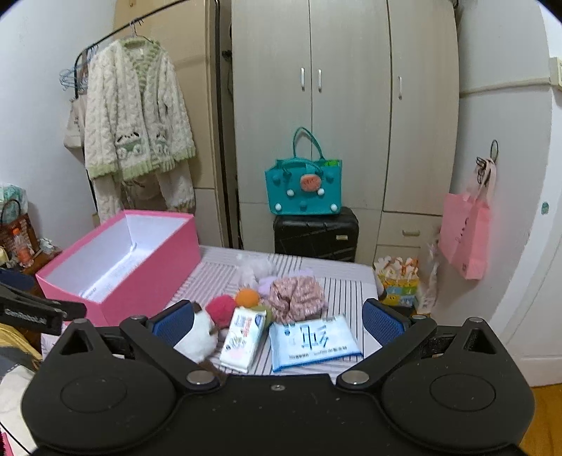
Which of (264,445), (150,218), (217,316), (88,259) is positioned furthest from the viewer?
(150,218)

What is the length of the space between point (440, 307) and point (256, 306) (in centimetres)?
109.8

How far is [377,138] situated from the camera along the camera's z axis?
1032 mm

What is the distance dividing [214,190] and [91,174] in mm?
710

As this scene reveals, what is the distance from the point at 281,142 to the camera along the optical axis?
111.4 centimetres

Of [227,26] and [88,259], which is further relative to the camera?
[227,26]

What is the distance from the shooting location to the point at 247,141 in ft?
3.710

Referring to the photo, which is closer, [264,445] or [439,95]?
[264,445]

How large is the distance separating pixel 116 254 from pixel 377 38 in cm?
124.8

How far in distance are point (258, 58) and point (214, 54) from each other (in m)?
0.335

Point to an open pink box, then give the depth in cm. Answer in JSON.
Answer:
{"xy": [140, 292], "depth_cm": 35.9}

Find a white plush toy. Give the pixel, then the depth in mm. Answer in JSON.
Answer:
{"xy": [199, 336], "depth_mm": 316}

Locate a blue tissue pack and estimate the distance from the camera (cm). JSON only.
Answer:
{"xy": [312, 340], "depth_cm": 35.4}

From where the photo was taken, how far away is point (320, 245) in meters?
1.071

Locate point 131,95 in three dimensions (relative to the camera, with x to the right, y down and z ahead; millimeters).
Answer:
(-606, -616, 841)

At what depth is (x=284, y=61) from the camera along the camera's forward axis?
93.2 centimetres

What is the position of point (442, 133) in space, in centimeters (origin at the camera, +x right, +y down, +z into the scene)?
(75.7, -50.2, 95.1)

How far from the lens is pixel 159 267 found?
0.406 meters

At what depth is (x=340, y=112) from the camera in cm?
100.8

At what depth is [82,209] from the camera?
130.4 centimetres

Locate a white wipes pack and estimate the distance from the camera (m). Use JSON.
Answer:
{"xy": [242, 333], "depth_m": 0.336}

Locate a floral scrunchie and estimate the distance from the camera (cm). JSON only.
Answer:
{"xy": [296, 295], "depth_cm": 38.6}
